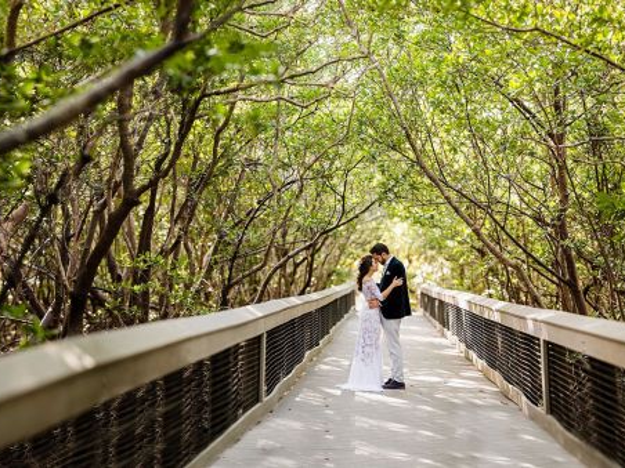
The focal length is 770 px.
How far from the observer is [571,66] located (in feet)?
27.7

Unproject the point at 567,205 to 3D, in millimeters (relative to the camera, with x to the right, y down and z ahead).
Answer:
(3710, -423, 10938)

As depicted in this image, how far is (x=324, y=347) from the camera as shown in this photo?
15735 millimetres

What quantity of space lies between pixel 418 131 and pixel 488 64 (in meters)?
3.69

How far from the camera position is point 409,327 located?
76.7ft

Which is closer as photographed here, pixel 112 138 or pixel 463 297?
pixel 112 138

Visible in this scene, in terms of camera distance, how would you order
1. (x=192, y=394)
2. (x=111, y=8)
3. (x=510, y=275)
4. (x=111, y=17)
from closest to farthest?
(x=192, y=394) → (x=111, y=8) → (x=111, y=17) → (x=510, y=275)

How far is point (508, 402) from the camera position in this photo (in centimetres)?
849

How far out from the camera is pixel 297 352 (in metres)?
11.0

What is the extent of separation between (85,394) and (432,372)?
9064mm

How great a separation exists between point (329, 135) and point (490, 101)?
4319 millimetres

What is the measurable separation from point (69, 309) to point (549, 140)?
6705 millimetres

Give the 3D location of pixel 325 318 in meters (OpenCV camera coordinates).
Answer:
(0.29, 1.81, 16.56)

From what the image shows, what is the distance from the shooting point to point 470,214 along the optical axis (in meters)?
16.9

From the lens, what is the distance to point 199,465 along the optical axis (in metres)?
5.29

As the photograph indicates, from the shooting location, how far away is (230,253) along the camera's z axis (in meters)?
16.0

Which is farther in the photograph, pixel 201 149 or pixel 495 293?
pixel 495 293

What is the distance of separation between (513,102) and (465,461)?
658 centimetres

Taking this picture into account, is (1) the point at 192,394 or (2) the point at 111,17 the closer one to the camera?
(1) the point at 192,394

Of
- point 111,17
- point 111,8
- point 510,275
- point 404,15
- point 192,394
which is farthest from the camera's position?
point 510,275

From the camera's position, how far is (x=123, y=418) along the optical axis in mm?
4029

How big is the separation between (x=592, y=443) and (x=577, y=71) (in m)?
5.07

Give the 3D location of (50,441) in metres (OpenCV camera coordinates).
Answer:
(-1.15, 0.91, 3.48)
